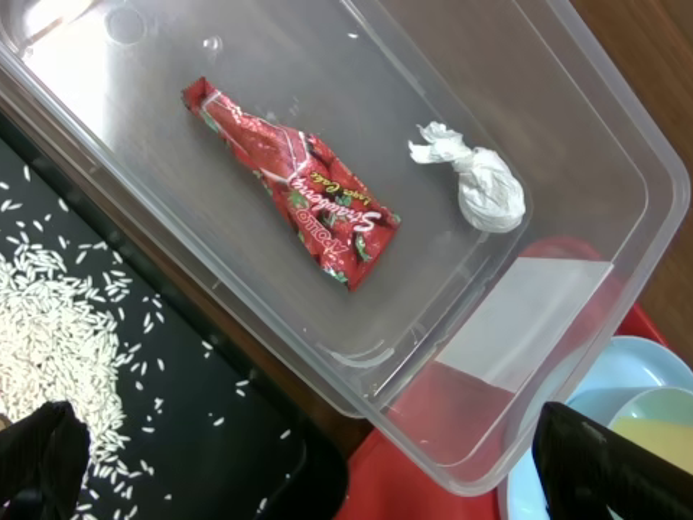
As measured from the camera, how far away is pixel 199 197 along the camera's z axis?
0.811 ft

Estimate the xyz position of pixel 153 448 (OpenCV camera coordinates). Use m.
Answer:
(-0.099, 0.097, 0.233)

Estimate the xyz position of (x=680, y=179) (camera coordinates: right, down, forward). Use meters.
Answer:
(0.157, -0.038, 0.231)

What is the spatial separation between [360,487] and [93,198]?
0.705 feet

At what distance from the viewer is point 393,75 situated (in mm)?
294

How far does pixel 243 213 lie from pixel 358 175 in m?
0.074

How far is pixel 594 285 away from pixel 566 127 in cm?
8.8

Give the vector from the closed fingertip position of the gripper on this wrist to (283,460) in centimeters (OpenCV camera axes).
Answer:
(-2.7, 7.7, 16.3)

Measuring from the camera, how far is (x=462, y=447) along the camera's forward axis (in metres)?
0.201

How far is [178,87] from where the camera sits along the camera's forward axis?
9.69 inches

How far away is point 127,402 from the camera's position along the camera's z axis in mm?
229

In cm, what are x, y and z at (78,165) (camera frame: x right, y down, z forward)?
(-13.5, -4.8, 22.5)

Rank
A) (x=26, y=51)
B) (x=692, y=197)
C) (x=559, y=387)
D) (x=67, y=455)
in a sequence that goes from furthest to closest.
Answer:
1. (x=692, y=197)
2. (x=26, y=51)
3. (x=559, y=387)
4. (x=67, y=455)

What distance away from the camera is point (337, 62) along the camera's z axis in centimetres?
28.1

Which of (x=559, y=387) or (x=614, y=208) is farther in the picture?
(x=614, y=208)

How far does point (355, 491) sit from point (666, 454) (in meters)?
0.176

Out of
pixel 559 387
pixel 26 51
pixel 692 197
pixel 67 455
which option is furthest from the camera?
pixel 692 197

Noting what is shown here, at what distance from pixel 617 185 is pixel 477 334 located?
0.346 ft

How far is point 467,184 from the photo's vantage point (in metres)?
0.287

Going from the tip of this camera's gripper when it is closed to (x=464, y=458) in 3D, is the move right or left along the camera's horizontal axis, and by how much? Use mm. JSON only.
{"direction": "right", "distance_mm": 56}

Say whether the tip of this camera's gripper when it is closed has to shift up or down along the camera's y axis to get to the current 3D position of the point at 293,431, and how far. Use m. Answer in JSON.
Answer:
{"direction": "down", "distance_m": 0.062}

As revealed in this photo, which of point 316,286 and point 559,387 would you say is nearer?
point 559,387

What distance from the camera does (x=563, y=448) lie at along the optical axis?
3.46 inches

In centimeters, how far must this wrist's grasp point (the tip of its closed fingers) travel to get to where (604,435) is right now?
5.3

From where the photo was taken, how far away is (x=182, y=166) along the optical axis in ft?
0.803

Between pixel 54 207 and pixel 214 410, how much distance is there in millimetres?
132

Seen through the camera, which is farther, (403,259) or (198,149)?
(403,259)
